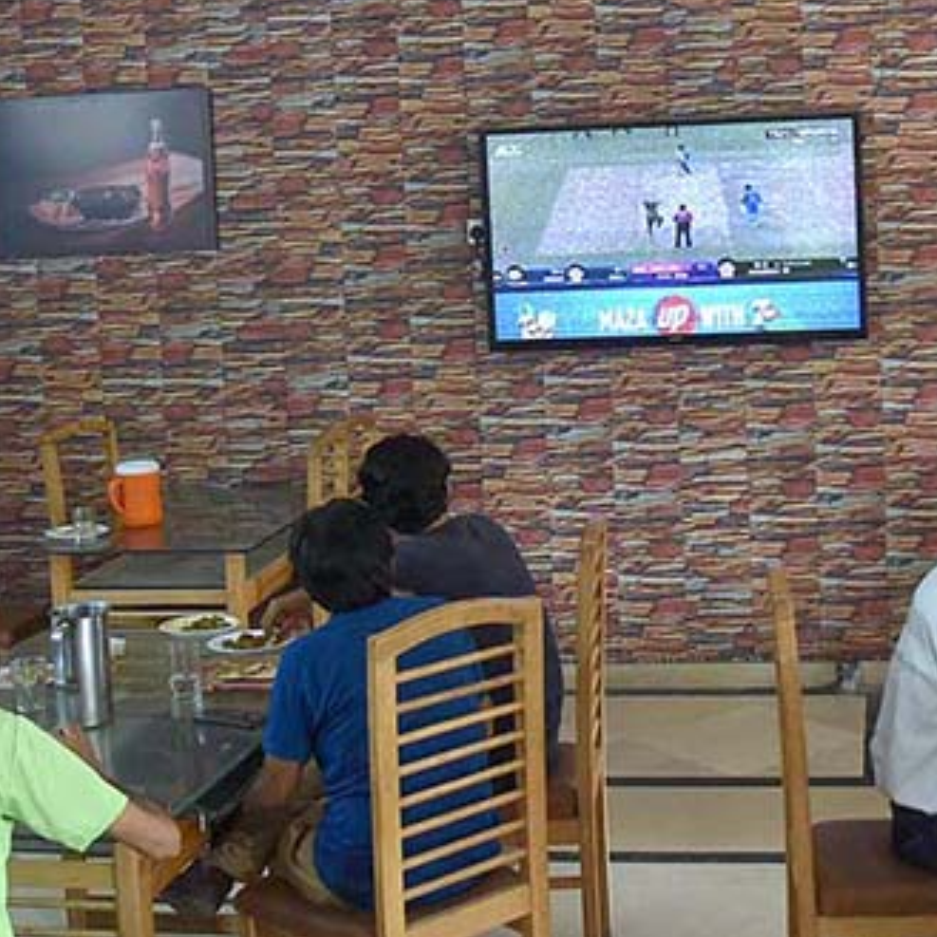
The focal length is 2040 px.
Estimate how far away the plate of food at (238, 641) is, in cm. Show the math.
Edges: (203, 643), (284, 643)
Actual span ≈ 17.0 cm
Span in pixels = 284 - 203 = 81 px
Depth = focal length * actual span / span in pixels = 2040 * 17.0 / 81 = 428.1 cm
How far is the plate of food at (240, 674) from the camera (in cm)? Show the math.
Edges: (202, 679), (276, 669)
Actual span ≈ 14.8 cm
Span in pixels = sqrt((276 - 202)^2 + (679 - 669)^2) = 75 px
Depth = focal length * actual span / span in pixels = 2040 * 14.8 / 75 = 402.6 cm
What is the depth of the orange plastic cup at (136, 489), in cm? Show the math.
Edges: (136, 458), (136, 529)
Actual span ≈ 20.1 cm
Span in pixels = 529 - 458 = 71 px
Depth = focal length * actual span / span in pixels = 2040 * 20.1 / 71 = 577.5 cm
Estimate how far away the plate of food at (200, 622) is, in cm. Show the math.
Edges: (158, 629), (237, 618)
Actual span ≈ 17.6 cm
Span in pixels = sqrt((237 - 158)^2 + (629 - 618)^2) = 80 px
Depth = focal length * actual span / span in pixels = 2040 * 17.6 / 80 = 448.8 cm
